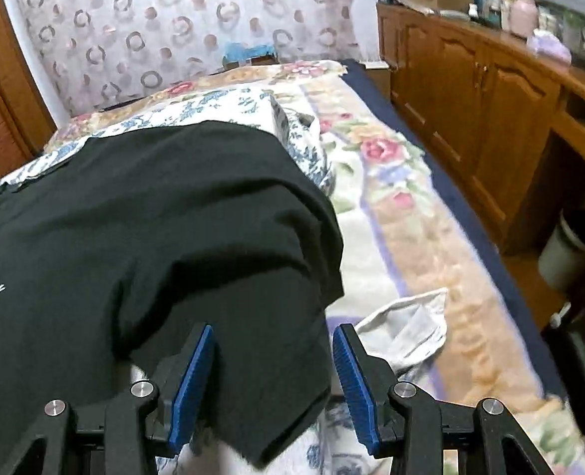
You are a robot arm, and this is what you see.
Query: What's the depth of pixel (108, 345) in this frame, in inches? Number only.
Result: 4.5
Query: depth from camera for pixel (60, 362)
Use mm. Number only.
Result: 109
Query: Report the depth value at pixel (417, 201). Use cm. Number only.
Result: 54.8
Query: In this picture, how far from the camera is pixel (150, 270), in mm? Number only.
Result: 136
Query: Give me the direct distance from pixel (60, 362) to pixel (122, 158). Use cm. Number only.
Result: 17.3
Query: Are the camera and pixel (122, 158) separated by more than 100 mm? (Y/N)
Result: Y
